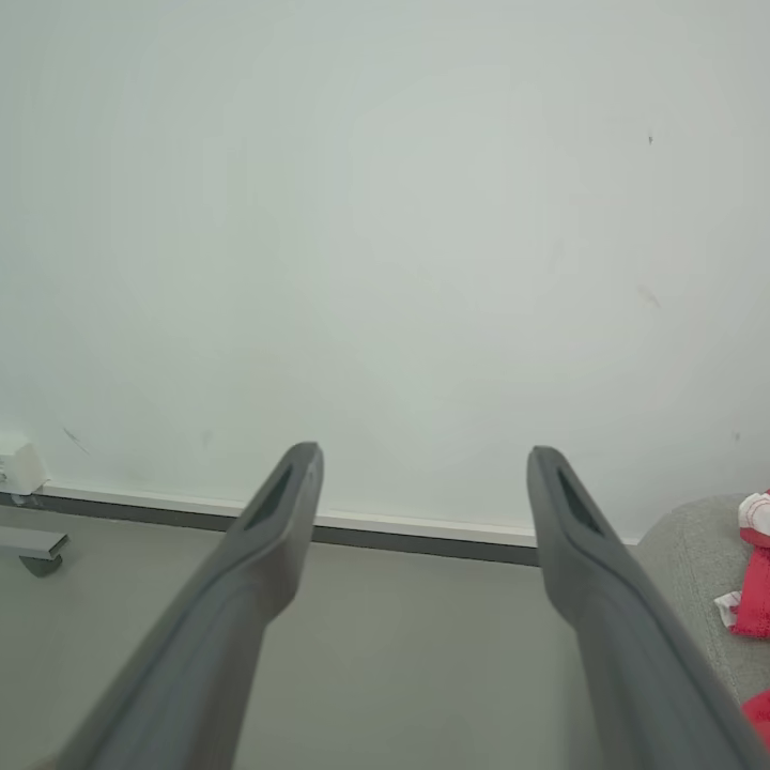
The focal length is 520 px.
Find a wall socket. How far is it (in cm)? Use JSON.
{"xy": [11, 458], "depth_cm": 89.7}
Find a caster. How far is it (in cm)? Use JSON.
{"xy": [40, 565], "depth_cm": 84.9}
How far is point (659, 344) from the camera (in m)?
0.615
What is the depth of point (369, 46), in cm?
51.8
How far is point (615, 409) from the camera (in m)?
0.668
